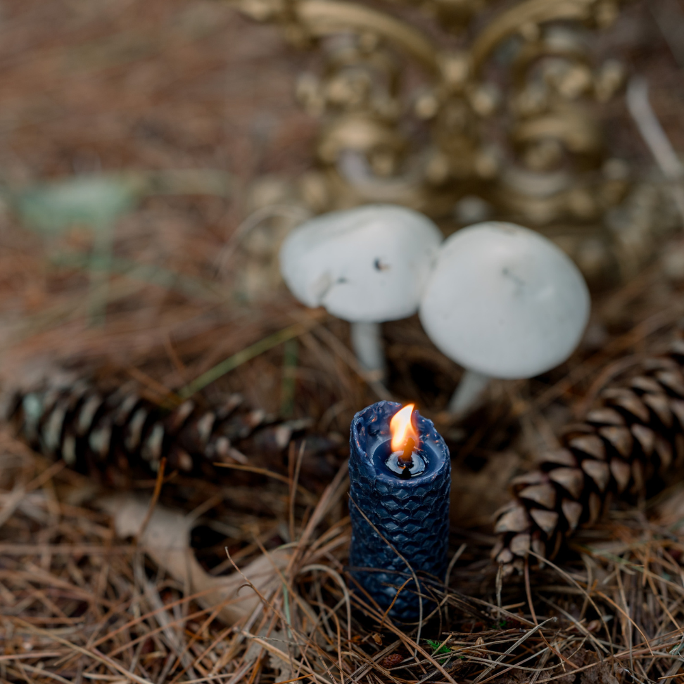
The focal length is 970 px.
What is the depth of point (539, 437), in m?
0.40
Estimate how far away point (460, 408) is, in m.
0.41
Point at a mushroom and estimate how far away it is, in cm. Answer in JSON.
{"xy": [503, 306], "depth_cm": 34.6}
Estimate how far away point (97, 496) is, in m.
0.40
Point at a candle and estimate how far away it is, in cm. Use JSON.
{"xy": [398, 504], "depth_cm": 29.5}
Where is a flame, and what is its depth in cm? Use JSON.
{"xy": [403, 428], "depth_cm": 28.8}
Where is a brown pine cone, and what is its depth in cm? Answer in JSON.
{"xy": [152, 432], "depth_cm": 37.7}
